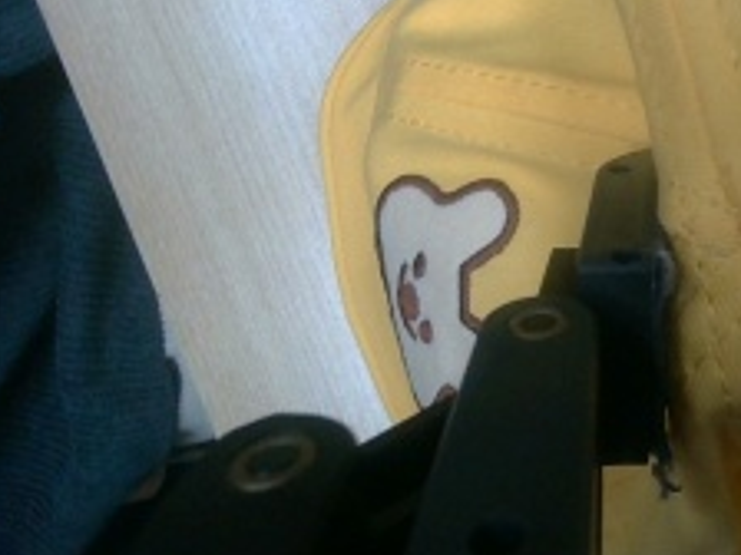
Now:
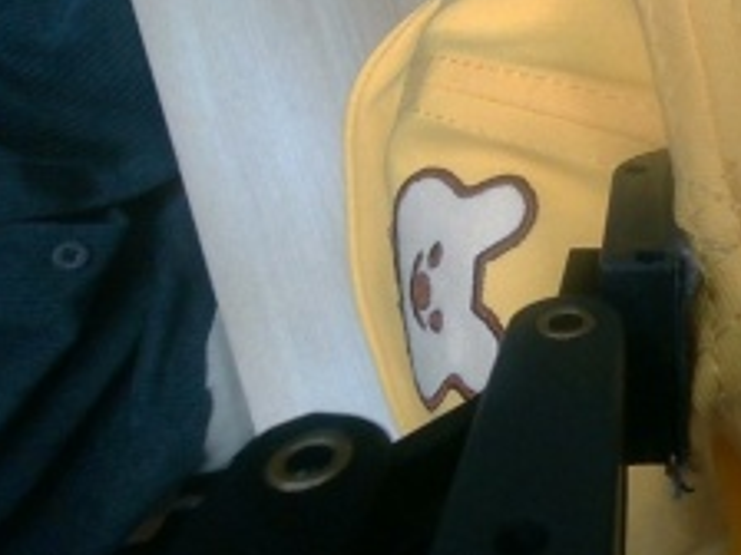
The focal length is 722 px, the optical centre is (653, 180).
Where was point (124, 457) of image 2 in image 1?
[63, 450]
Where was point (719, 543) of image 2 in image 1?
moved
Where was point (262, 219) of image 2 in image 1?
[197, 121]
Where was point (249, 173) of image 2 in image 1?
[167, 42]
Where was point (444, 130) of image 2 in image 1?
moved
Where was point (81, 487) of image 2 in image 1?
[11, 488]
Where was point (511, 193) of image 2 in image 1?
moved
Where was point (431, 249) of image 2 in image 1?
moved
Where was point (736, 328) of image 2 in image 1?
moved
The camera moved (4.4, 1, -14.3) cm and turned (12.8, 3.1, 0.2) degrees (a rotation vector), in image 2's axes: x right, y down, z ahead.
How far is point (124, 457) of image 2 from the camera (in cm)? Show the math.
Match in image 1: (63, 450)
Lens distortion: small
With the camera's turn undone = (63, 450) rotated by (-12.8, -3.1, -0.2) degrees = (-85, 678)
Shift in y = 678 - 457 = 221 px
Pixels from centre = 678 - 180 = 498 px
Depth = (focal length · move down - pixels from centre · move ahead) / shift = (722 · 1 - 498 · (-14.3)) / 221 = (722 - (-7121.4)) / 221 = 7843.4 / 221 = 35.5 cm
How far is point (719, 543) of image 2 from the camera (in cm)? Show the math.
Match in image 1: it moved, so can't triangulate
Estimated depth ≈ 8.9 cm
